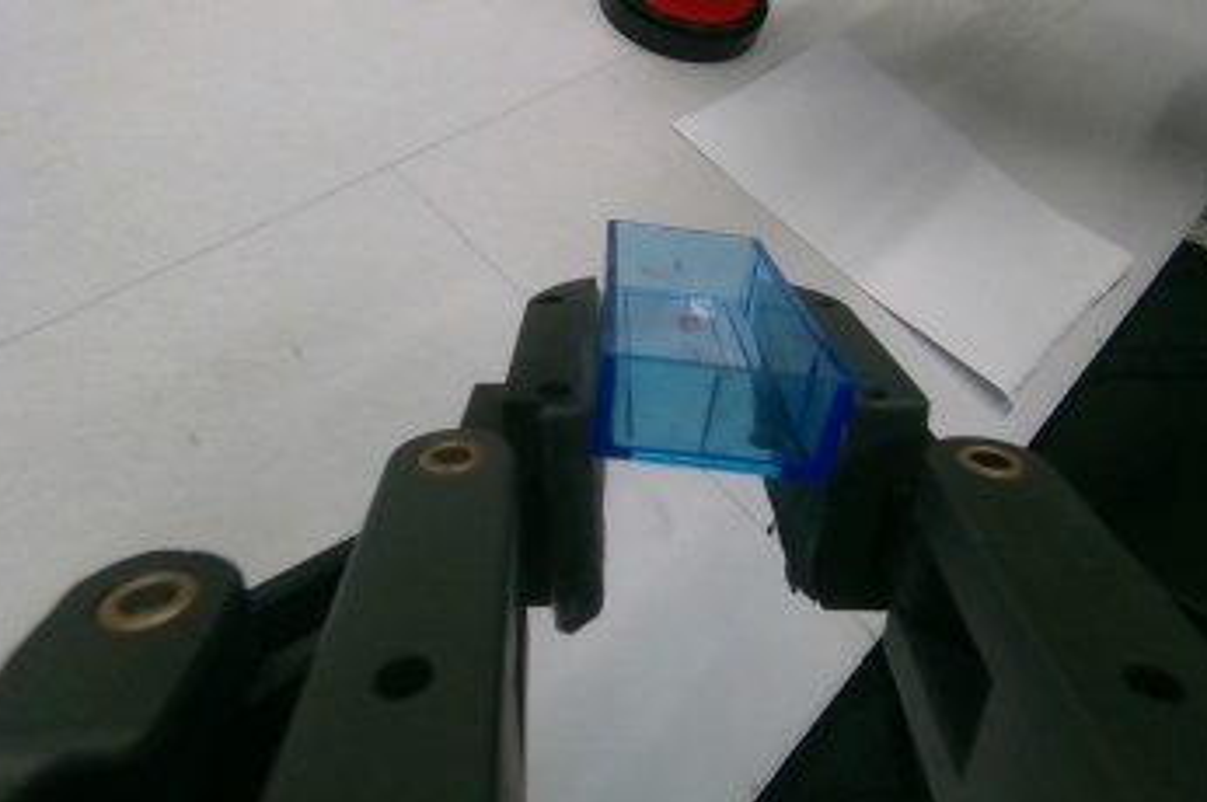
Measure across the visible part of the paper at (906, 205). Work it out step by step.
Physical span ~ 14.8 cm
Edges: (749, 87), (1067, 327)
Apparent span = sqrt((1067 - 749)**2 + (327 - 87)**2) = 398 px
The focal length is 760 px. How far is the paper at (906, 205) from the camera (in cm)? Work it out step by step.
Depth = focal length * physical span / apparent span = 760 * 14.8 / 398 = 28.3 cm
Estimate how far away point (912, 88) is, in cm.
31.9
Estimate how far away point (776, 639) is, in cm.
18.7
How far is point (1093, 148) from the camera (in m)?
0.325
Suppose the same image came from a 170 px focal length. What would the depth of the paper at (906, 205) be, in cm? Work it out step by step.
Depth = focal length * physical span / apparent span = 170 * 14.8 / 398 = 6.3 cm
